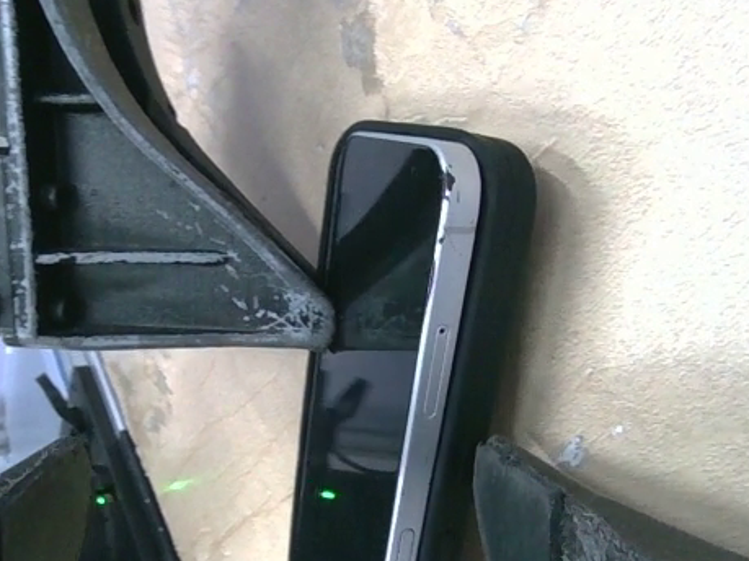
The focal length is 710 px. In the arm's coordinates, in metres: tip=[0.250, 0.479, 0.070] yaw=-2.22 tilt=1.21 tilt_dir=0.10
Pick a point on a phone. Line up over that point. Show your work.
Phone: pixel (429, 186)
Spot straight below the gripper: (378, 436)
Offset right in the image ≈ 0.017 m
Offset up in the image ≈ 0.053 m
Image right, in the arm's axes = (cos(yaw), sin(yaw)) = (cos(-2.22), sin(-2.22)) = (-0.605, -0.797)
Image up, in the arm's axes = (-sin(yaw), cos(yaw)) = (0.797, -0.605)
Move = offset right · image right + offset up · image up = 0.017 · (-0.605, -0.797) + 0.053 · (0.797, -0.605) = (0.032, -0.046) m
New position = tip + move = (0.250, 0.479) + (0.032, -0.046) = (0.282, 0.433) m
Length of the move = √(0.032² + (-0.046)²) = 0.056 m
Lined up already (within 0.02 m)? 0.056 ≥ 0.02, so no
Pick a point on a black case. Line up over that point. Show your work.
Black case: pixel (488, 336)
Spot straight below the gripper: (378, 436)
Offset right in the image ≈ 0.023 m
Offset up in the image ≈ 0.024 m
Image right, in the arm's axes = (cos(yaw), sin(yaw)) = (cos(-2.22), sin(-2.22)) = (-0.605, -0.797)
Image up, in the arm's axes = (-sin(yaw), cos(yaw)) = (0.797, -0.605)
Move = offset right · image right + offset up · image up = 0.023 · (-0.605, -0.797) + 0.024 · (0.797, -0.605) = (0.005, -0.033) m
New position = tip + move = (0.250, 0.479) + (0.005, -0.033) = (0.255, 0.446) m
Length of the move = √(0.005² + (-0.033)²) = 0.033 m
Lined up already (within 0.02 m)? 0.033 ≥ 0.02, so no
